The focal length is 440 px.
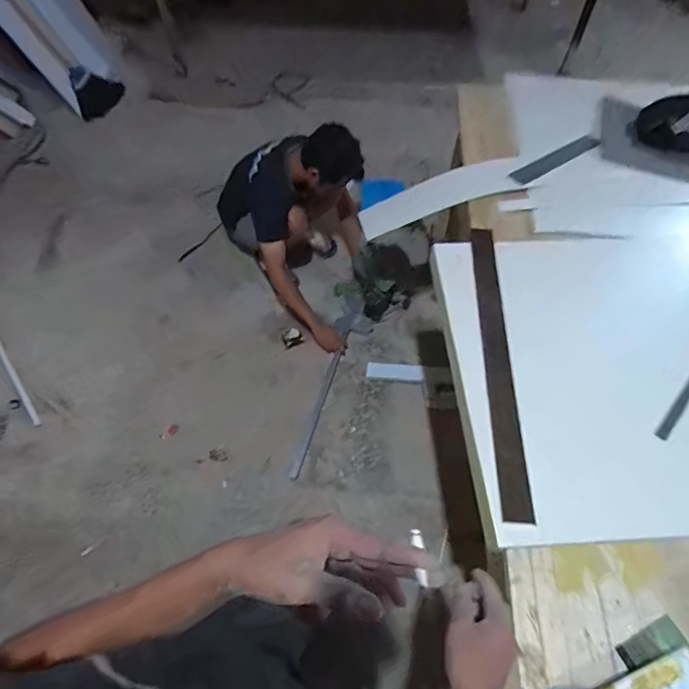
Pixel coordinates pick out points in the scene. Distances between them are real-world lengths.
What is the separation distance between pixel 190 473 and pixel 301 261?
3.261ft

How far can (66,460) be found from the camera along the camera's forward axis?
1.551 meters

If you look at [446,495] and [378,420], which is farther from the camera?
[378,420]

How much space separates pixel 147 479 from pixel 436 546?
0.996 metres

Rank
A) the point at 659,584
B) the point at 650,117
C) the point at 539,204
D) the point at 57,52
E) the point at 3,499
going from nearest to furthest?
the point at 659,584, the point at 539,204, the point at 650,117, the point at 3,499, the point at 57,52

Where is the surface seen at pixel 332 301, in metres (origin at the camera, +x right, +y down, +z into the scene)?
(-0.050, -0.186, 1.921)

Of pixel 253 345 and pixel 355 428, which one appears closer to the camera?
pixel 355 428

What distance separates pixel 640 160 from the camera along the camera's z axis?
3.924ft

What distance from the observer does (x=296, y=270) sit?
1965 mm

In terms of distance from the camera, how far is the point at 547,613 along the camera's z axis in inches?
25.68

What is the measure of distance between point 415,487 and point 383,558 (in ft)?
3.756

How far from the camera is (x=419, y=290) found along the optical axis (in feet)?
5.945

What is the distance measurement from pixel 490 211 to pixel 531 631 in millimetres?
883

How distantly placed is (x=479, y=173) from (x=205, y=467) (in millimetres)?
1262

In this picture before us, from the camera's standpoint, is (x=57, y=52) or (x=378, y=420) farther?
(x=57, y=52)

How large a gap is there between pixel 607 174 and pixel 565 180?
4.92 inches

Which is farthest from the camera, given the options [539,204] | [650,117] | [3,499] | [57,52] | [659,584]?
[57,52]

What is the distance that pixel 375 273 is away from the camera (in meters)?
1.822

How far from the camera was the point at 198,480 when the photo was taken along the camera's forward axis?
1512 millimetres

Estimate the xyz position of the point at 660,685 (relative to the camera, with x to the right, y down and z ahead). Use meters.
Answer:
(0.415, 0.449, 0.566)

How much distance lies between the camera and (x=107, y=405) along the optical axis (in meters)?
1.628

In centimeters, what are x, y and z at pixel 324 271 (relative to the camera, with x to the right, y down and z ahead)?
(-9.0, -33.0, 202.1)

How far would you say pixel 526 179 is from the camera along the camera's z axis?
116.1 cm
